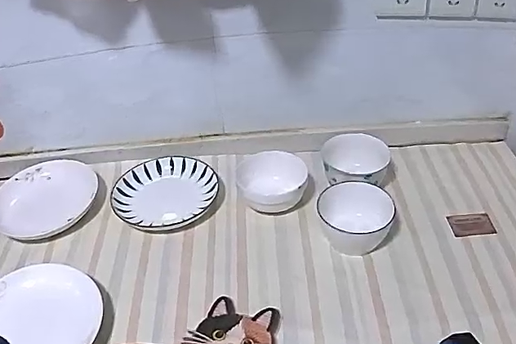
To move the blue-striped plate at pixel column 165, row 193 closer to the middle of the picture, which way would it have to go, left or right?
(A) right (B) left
(A) right
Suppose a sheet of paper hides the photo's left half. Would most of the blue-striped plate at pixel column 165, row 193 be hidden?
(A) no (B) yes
(B) yes
